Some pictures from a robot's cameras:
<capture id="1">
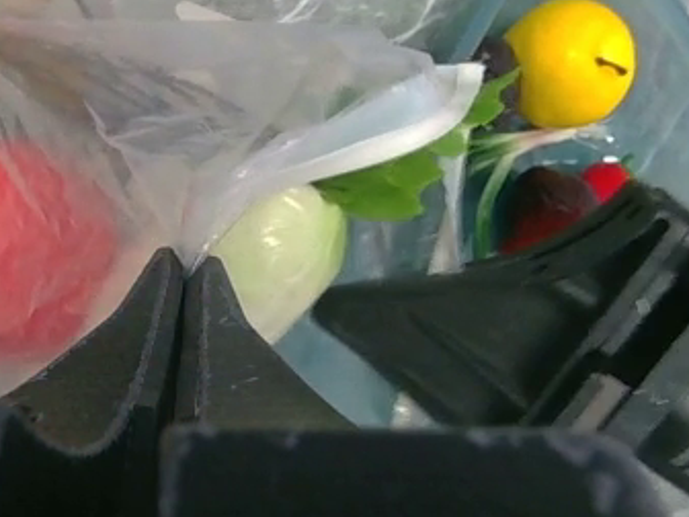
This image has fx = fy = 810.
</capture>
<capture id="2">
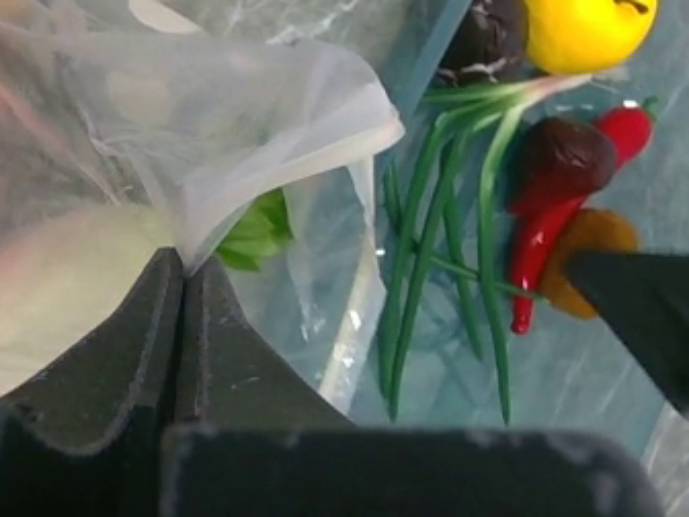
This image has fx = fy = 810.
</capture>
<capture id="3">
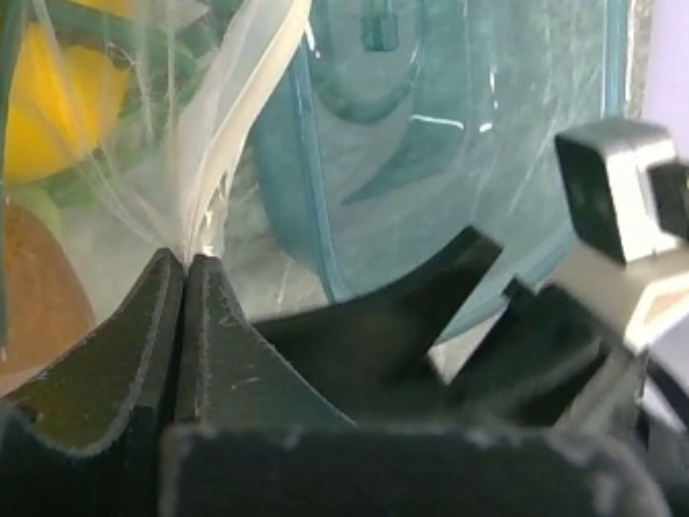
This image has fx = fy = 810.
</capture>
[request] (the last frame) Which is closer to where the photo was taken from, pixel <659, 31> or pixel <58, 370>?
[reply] Pixel <58, 370>
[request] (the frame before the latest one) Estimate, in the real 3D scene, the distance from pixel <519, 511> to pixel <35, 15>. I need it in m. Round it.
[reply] 0.31 m
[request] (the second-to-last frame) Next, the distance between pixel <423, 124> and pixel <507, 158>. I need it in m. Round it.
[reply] 0.06 m
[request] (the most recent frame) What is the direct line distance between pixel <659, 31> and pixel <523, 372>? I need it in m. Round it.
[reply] 0.58 m
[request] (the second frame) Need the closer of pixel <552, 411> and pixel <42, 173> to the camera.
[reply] Pixel <42, 173>
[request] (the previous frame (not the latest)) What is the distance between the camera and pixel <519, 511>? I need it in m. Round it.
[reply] 0.03 m
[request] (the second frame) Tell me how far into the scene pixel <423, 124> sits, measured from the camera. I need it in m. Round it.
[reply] 0.45 m
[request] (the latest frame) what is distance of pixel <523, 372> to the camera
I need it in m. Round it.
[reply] 0.22 m
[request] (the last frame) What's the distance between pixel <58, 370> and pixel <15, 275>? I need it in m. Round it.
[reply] 0.17 m
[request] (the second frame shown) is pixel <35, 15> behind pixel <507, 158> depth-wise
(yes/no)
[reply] No
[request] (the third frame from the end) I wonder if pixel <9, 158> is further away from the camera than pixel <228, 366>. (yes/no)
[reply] Yes
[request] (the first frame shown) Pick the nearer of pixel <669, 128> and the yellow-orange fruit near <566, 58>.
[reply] The yellow-orange fruit near <566, 58>
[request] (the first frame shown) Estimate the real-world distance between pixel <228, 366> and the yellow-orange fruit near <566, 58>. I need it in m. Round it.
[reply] 0.43 m
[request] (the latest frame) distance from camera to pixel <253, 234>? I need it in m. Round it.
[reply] 0.41 m
